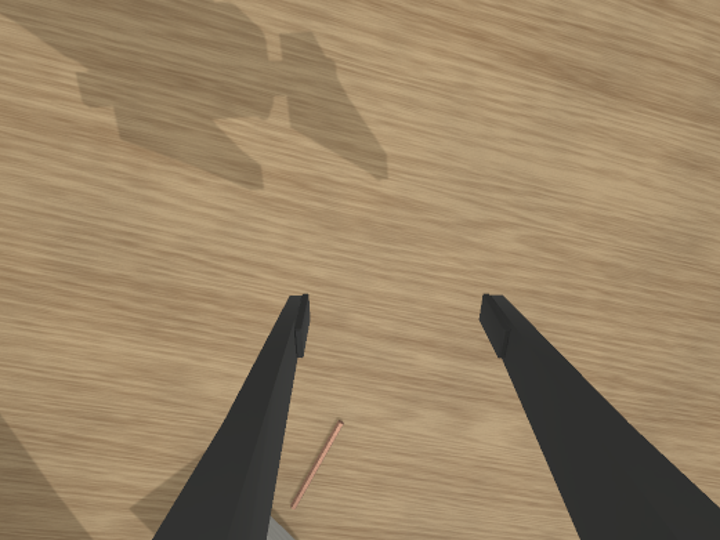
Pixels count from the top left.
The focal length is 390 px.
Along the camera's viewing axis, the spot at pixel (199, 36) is 0.135 m out.
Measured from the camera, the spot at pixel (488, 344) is 0.177 m away.
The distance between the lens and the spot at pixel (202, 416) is 0.167 m.
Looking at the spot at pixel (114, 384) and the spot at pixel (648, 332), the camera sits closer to the spot at pixel (114, 384).
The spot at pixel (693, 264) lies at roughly 0.181 m from the camera.
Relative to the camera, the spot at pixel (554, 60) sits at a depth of 0.152 m.
